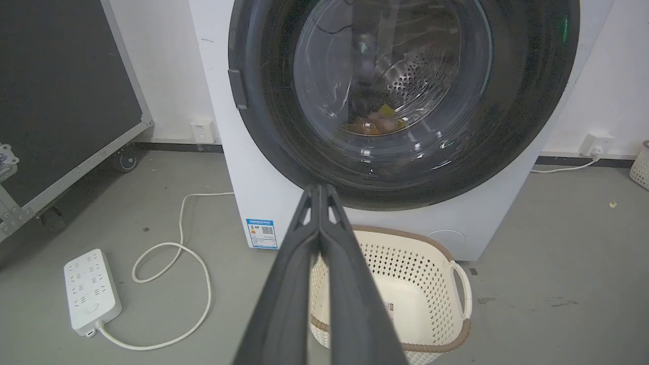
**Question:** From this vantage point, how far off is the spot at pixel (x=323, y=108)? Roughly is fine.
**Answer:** Its depth is about 465 mm.

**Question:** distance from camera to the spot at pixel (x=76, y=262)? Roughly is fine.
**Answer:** Somewhere near 655 mm.

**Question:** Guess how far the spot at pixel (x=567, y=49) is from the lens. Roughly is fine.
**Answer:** 307 mm from the camera.

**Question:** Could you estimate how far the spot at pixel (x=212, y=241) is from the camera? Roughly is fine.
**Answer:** Looks like 745 mm.

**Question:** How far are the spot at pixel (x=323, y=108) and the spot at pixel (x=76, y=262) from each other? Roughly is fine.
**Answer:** Somewhere around 799 mm.

